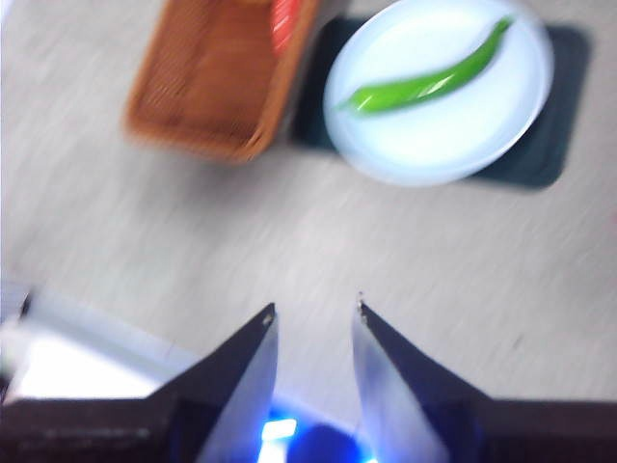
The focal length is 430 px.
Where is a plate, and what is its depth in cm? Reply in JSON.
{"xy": [434, 141], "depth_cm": 42.1}
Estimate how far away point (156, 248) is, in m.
0.518
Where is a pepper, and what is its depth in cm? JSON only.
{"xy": [428, 81], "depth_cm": 40.7}
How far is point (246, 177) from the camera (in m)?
0.494
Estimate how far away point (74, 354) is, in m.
0.525
